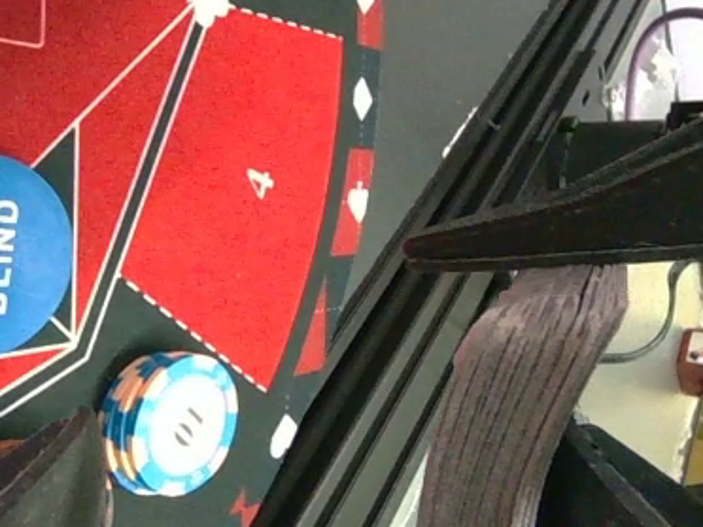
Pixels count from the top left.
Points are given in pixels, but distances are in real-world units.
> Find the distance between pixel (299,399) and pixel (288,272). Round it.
5 cm
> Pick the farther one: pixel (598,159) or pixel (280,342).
pixel (598,159)
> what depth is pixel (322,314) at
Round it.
28 cm
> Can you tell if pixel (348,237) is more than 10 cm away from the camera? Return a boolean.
true
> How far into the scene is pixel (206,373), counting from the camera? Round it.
22 cm
